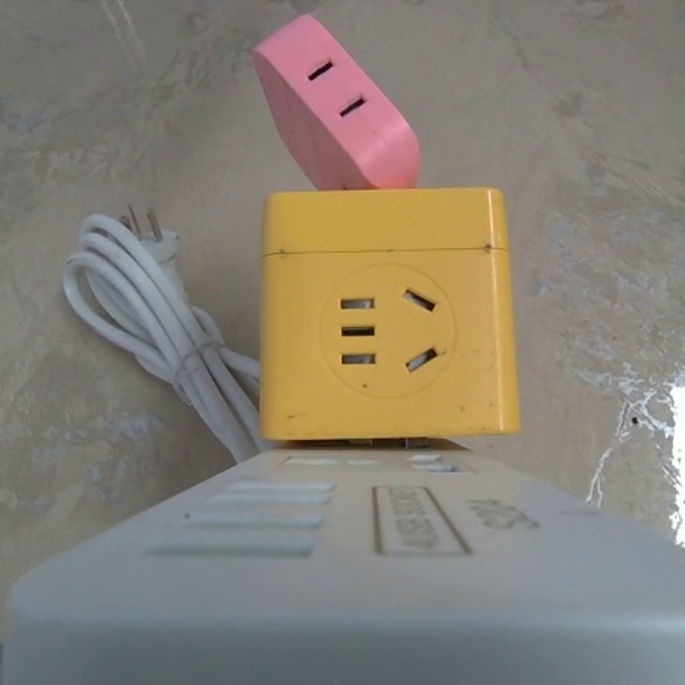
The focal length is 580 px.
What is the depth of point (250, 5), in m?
0.440
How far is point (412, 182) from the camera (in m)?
0.145
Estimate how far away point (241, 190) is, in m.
0.339
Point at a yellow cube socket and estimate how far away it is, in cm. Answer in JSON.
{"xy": [387, 335], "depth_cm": 13.1}
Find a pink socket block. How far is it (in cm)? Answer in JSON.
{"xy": [343, 131], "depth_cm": 13.8}
